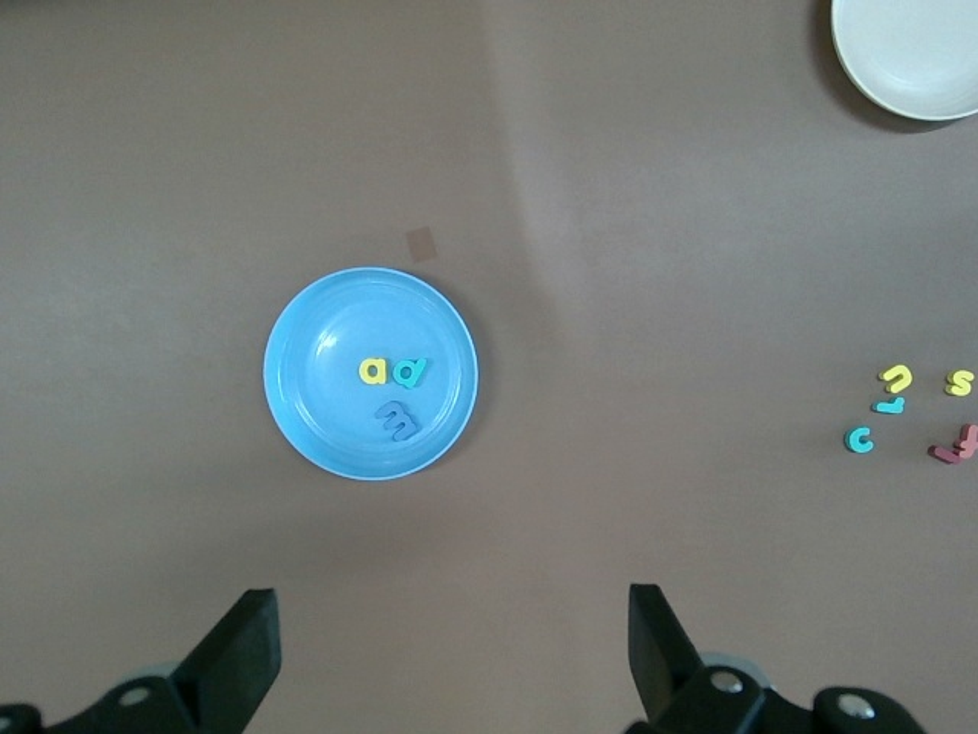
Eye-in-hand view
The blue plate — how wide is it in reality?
7.7 inches
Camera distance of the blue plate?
22.4 inches
